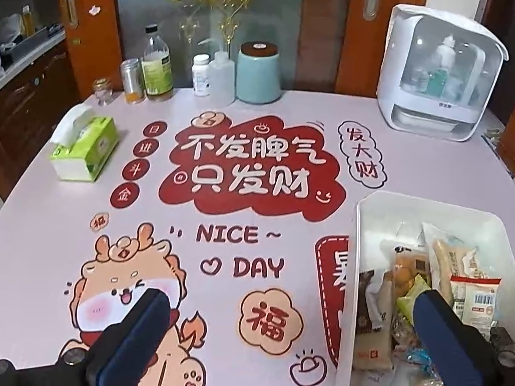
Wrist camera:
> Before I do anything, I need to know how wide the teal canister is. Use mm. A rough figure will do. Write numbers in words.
One hundred three millimetres.
